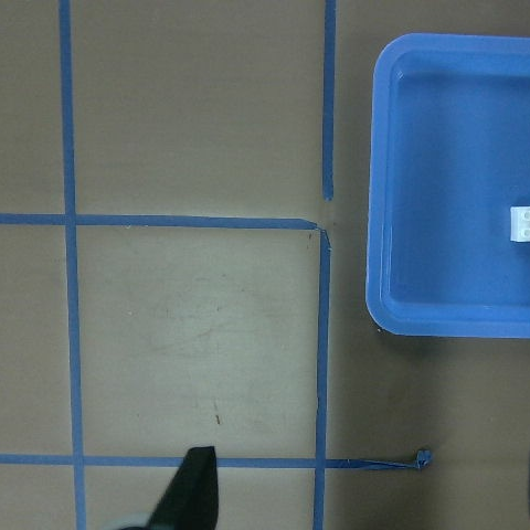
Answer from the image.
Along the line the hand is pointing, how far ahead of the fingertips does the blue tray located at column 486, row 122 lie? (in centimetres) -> Something like 33.8 centimetres.
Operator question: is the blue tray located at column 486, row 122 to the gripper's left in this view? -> no
